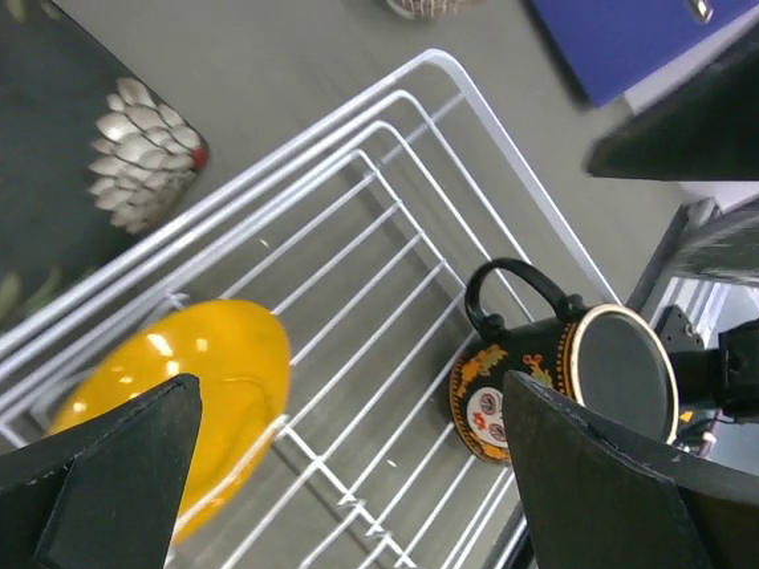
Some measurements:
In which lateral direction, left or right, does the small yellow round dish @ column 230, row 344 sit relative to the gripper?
Left
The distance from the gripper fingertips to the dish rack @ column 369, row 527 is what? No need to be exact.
10 in
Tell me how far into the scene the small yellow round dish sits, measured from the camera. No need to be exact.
9 in
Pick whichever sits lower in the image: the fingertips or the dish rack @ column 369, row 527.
The dish rack @ column 369, row 527
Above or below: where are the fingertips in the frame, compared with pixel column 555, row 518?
Above
